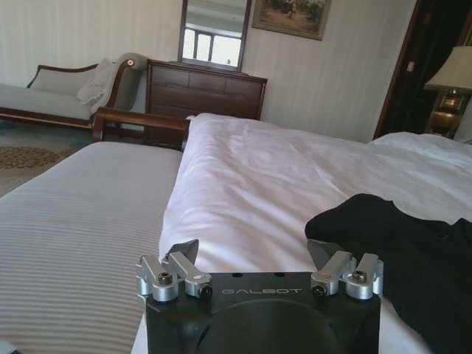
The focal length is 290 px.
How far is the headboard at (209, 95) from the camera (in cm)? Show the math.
Physical size ≈ 112.6 cm
Edge pixels: (148, 85), (262, 104)
Apparent size = √((262 - 148)² + (104 - 85)²) = 116 px
Distance = focal length × physical size / apparent size = 290 × 112.6 / 116 = 281.5 cm
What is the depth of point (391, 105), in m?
3.434
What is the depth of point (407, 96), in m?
3.355
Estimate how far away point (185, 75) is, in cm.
277.0
